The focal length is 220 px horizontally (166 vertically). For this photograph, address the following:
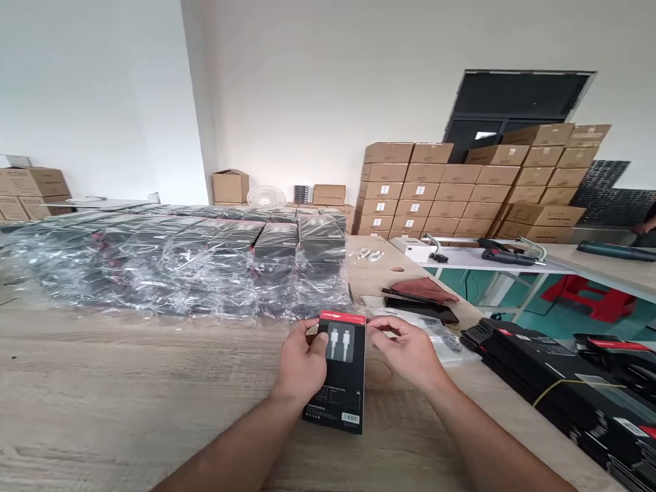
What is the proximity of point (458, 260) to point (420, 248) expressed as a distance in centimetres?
23.5

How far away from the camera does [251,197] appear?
1580mm

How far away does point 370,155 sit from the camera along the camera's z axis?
2.206 m

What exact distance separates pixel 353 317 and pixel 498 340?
27.2 centimetres

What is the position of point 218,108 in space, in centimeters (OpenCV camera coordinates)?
(-102.8, -171.1, 186.2)

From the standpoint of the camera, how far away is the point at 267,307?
0.463m

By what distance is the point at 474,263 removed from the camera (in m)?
1.182

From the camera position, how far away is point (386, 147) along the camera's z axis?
2126 millimetres

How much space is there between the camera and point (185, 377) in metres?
0.339

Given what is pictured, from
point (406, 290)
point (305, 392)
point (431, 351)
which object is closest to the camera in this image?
point (305, 392)

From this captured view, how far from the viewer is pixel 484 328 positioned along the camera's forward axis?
1.573 ft

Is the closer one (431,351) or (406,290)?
(431,351)

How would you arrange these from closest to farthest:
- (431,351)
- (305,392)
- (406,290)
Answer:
(305,392)
(431,351)
(406,290)

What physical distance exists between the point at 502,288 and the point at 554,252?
37.8cm

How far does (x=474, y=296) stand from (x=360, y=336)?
2596 mm

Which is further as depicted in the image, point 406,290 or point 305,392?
point 406,290

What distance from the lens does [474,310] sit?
2.151 ft

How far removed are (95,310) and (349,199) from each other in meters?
2.553

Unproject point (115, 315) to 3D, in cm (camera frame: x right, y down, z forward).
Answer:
(-49.8, 21.8, 44.3)

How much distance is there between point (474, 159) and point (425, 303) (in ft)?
8.581

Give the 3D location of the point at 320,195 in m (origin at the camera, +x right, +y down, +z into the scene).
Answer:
(-0.102, -0.755, 2.438)

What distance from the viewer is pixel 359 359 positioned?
348 mm
